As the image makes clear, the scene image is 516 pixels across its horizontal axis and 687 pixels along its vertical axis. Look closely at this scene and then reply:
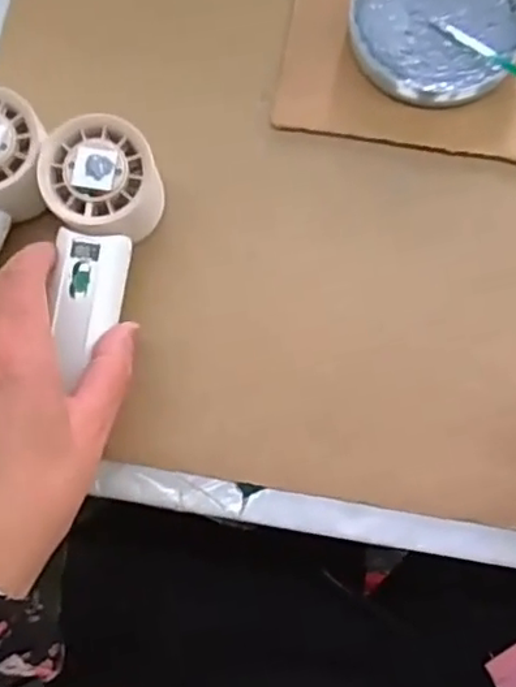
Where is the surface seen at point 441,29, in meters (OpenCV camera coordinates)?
(0.107, -0.184, 0.431)

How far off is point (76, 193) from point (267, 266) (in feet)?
0.360

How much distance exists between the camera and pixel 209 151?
418 mm

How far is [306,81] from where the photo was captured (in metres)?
0.430

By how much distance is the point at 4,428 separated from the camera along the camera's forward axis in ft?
0.960

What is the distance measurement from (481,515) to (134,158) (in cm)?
26.0

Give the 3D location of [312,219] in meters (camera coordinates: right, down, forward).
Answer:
(0.030, -0.069, 0.410)

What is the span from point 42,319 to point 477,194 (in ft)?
0.807

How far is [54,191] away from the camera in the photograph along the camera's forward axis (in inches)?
14.44

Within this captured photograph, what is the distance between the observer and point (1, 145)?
0.369 m

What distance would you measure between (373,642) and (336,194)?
277 mm

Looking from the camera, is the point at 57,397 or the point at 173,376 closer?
the point at 57,397

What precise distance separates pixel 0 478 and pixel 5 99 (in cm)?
20.0

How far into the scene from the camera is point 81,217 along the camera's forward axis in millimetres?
364

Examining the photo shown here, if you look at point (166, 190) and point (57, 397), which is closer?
point (57, 397)

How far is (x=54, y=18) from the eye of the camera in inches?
17.70

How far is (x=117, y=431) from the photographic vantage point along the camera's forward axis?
0.390 m

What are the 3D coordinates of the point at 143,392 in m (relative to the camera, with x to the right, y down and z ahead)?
(-0.061, 0.026, 0.395)

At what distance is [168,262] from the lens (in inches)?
16.01

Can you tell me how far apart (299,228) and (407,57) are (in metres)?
0.122
